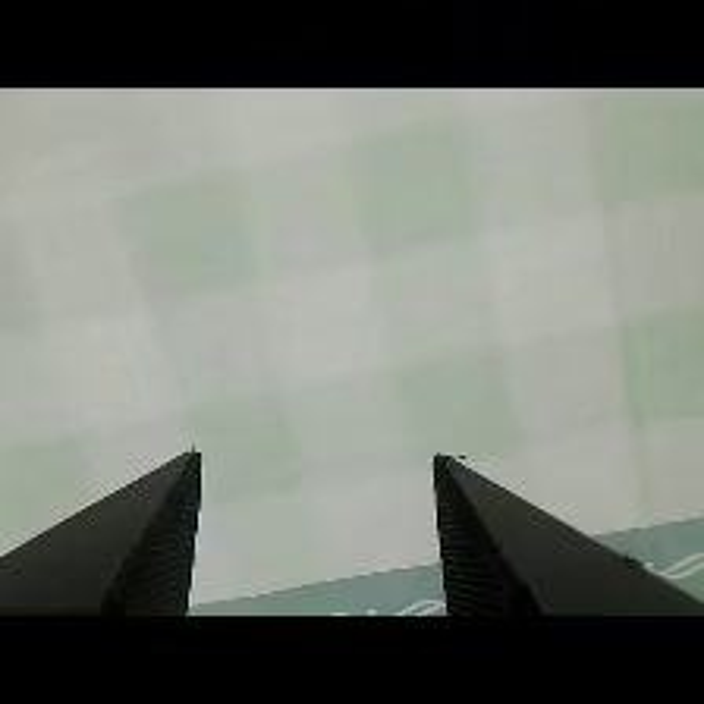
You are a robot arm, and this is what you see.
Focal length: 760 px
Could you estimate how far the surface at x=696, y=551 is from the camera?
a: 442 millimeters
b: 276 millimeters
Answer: b: 276 millimeters
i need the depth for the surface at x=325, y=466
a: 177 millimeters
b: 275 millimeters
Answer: b: 275 millimeters
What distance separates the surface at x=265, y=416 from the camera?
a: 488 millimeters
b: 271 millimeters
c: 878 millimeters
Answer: b: 271 millimeters
